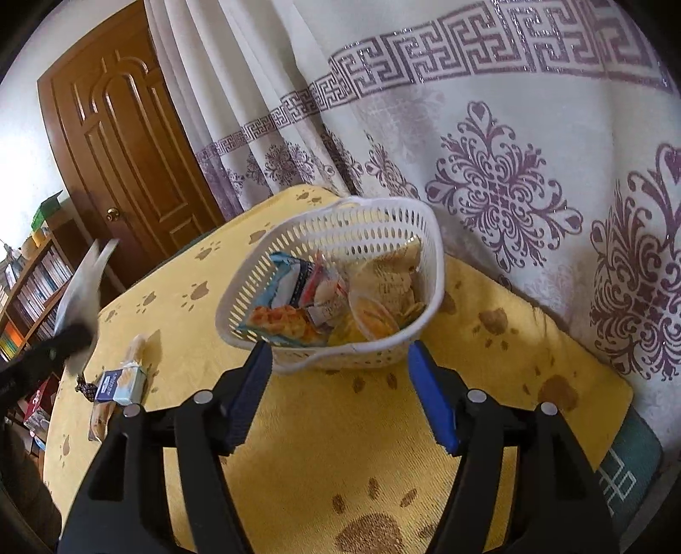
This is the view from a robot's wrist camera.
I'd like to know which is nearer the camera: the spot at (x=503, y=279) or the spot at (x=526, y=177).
the spot at (x=526, y=177)
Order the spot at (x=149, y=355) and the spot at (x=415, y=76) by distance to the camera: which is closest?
the spot at (x=415, y=76)
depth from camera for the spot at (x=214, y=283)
~0.372 m
